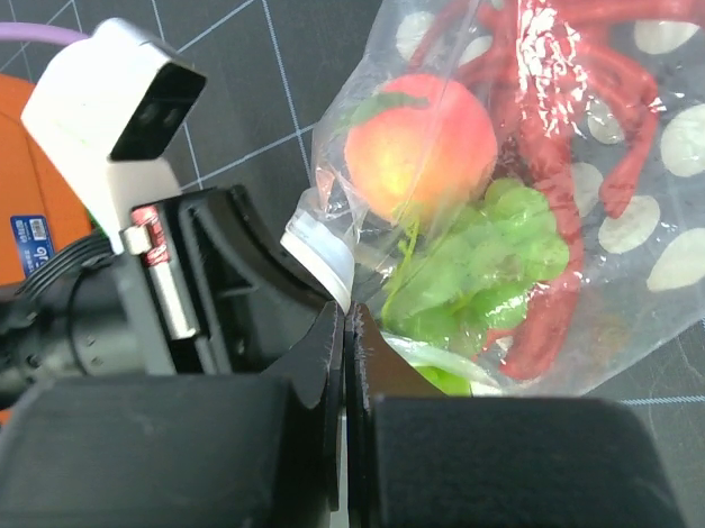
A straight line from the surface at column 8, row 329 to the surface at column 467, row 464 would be 19.6 cm long.
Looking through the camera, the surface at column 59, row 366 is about 16.8 cm away.
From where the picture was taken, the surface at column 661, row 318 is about 22.1 cm away.
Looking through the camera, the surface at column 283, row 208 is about 33.8 cm away.
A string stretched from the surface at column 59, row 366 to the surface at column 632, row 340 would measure 26.6 cm.
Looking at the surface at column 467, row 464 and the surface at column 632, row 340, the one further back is the surface at column 632, row 340.
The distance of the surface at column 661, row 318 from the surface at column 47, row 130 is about 27.9 cm.
